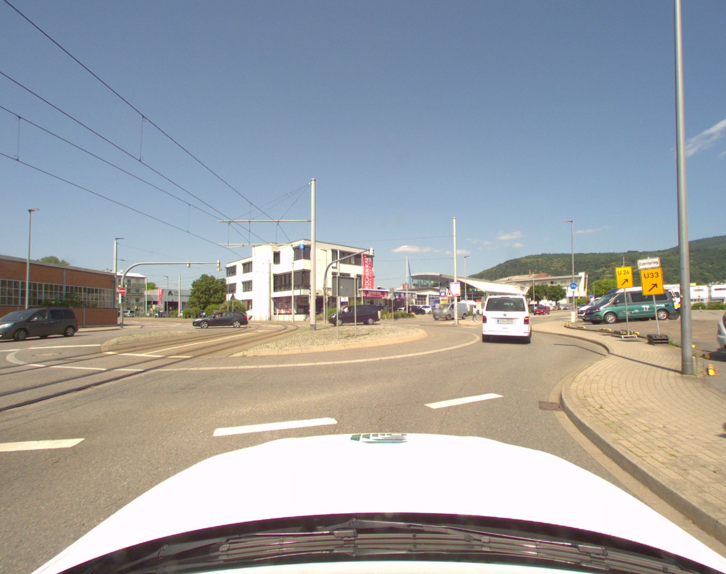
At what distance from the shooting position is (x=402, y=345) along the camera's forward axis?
12998mm

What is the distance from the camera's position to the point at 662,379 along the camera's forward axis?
5844 mm

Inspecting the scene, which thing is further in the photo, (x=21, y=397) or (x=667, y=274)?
(x=667, y=274)

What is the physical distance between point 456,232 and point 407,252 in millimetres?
12761

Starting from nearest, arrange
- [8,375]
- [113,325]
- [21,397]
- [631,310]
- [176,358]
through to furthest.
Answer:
[21,397]
[8,375]
[176,358]
[631,310]
[113,325]

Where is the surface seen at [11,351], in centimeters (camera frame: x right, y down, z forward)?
(-1376, 252, 1393)

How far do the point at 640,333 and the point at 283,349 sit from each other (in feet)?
48.7

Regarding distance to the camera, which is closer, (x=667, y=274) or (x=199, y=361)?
(x=199, y=361)

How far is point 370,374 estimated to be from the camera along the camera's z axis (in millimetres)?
7696

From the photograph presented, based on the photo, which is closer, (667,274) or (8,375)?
(8,375)

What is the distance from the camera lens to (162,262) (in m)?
34.7

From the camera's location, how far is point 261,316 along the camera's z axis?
2181 inches

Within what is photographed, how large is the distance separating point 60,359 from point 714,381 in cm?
1676

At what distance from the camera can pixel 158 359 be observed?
11.1 m

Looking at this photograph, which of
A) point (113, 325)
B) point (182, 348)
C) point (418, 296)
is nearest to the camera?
point (182, 348)

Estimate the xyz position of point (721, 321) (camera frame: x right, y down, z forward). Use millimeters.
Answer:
(8081, 767, 7476)

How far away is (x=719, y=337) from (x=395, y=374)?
733cm

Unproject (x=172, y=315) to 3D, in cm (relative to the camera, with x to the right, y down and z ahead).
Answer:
(-4192, 637, 7740)

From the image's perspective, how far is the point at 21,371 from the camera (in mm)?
9037

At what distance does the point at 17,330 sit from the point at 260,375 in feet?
62.6

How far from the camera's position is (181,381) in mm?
7388

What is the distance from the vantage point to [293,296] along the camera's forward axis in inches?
1785

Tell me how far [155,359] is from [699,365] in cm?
1420
